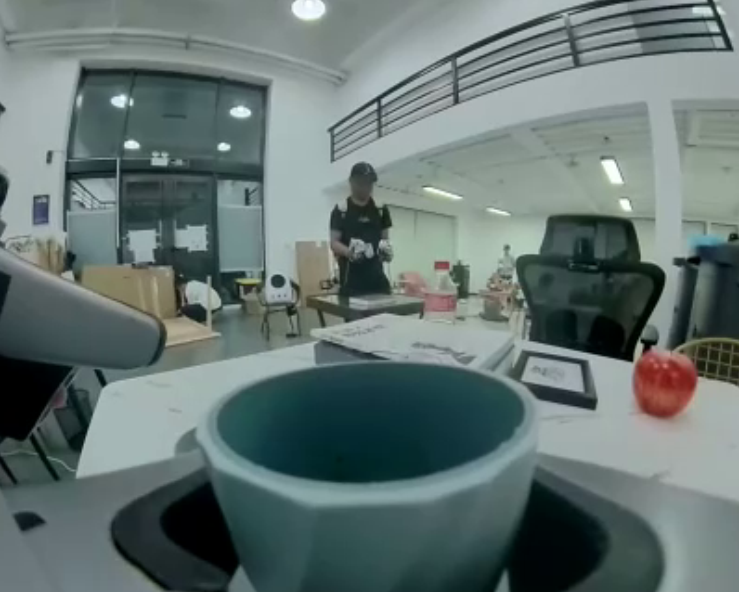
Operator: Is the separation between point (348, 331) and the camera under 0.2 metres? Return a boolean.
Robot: False
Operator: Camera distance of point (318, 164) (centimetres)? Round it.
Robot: Close to 543 centimetres.
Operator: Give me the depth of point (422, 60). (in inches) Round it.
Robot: 138 inches or so.
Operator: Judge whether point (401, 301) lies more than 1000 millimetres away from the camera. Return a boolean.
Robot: True
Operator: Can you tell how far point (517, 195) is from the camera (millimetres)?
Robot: It's roughly 5221 millimetres from the lens.
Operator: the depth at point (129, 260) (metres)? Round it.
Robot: It's about 3.79 metres away.
